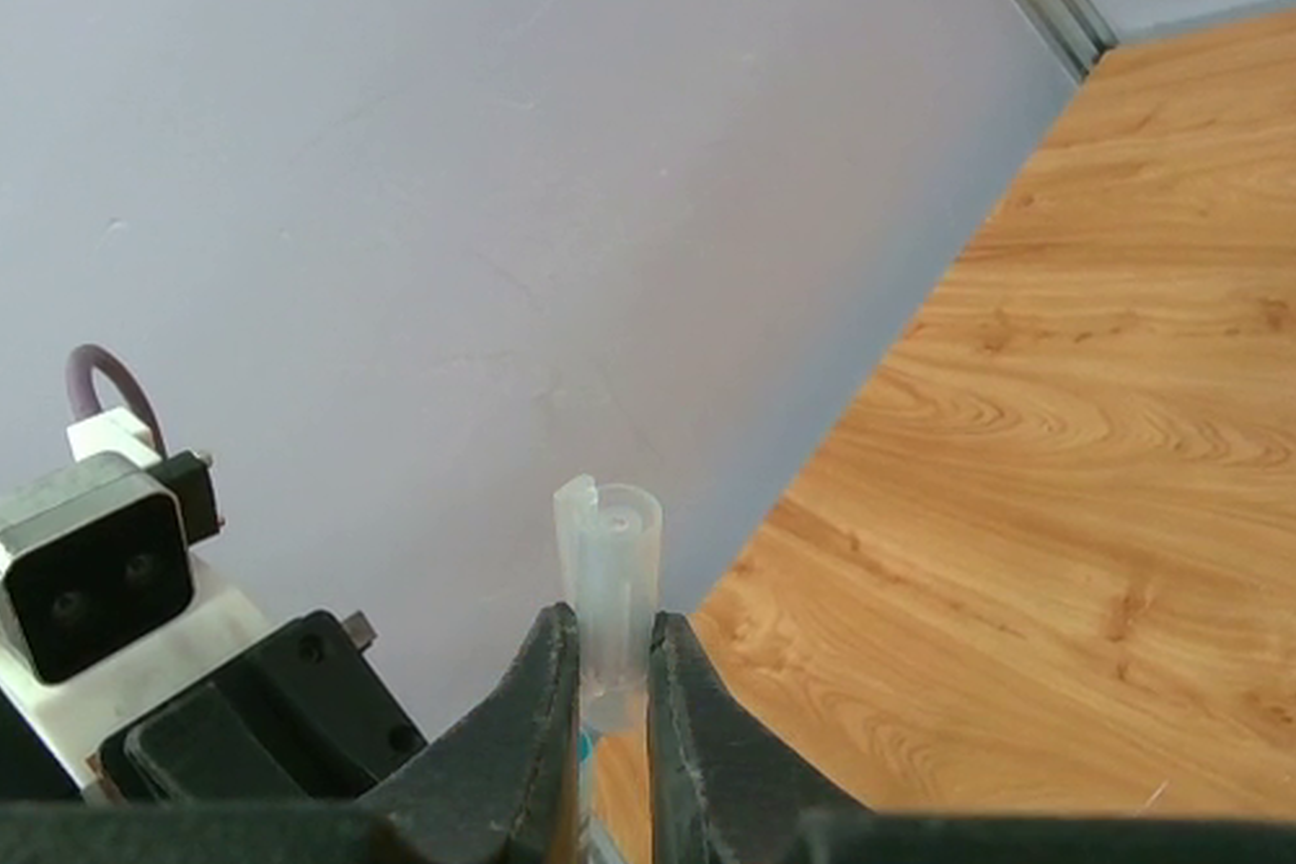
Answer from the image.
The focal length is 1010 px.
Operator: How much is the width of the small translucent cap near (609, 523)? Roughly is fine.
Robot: ~1 cm
